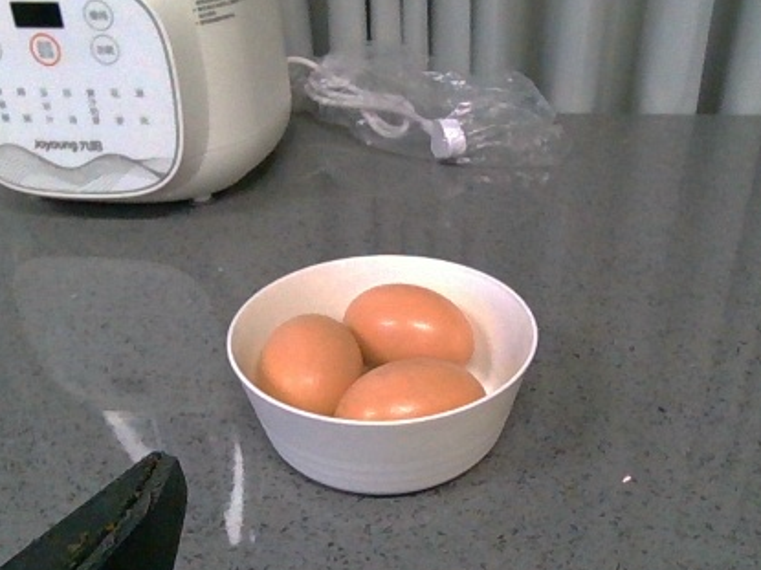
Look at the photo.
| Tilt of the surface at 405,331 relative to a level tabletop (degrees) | 39 |
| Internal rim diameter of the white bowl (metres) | 0.11 |
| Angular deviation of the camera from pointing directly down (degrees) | 61 |
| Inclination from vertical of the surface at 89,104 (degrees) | 1 |
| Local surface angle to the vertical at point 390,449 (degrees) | 15 |
